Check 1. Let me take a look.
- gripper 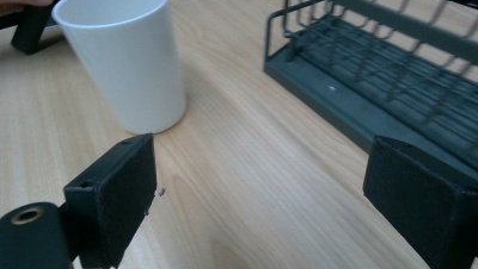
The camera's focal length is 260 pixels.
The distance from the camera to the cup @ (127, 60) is 0.17m.
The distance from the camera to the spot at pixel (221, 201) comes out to 0.19m.
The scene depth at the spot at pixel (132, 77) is 0.18m.
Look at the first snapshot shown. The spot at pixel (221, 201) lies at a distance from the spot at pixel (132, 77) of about 0.11m.
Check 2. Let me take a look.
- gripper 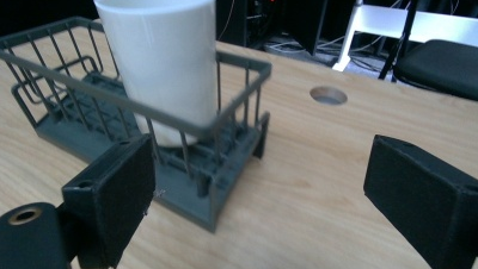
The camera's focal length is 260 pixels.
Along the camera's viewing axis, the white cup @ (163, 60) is 0.15m out.
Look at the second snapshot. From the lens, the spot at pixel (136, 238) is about 0.19m away.
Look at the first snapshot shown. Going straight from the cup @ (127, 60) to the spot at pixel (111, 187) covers 0.13m.
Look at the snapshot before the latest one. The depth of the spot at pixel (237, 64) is 0.30m.
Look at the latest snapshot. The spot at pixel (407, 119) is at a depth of 0.32m.
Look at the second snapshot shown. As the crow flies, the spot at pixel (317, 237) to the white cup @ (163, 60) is 0.17m.
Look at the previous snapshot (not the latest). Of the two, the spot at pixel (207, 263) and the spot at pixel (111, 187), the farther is the spot at pixel (207, 263).
